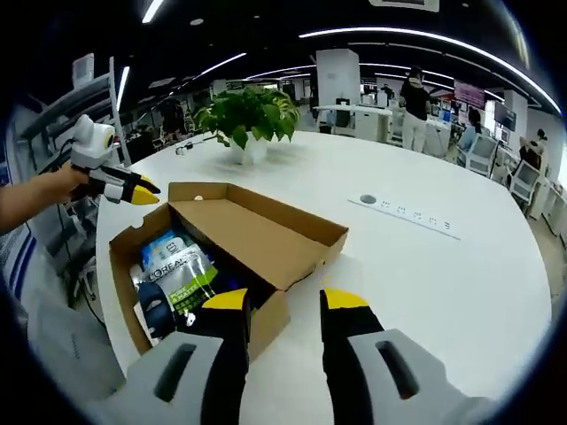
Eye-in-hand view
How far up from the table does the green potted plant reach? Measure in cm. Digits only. 25.4
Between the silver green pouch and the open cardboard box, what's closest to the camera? silver green pouch
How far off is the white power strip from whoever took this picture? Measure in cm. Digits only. 38.9
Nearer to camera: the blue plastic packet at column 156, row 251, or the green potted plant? blue plastic packet
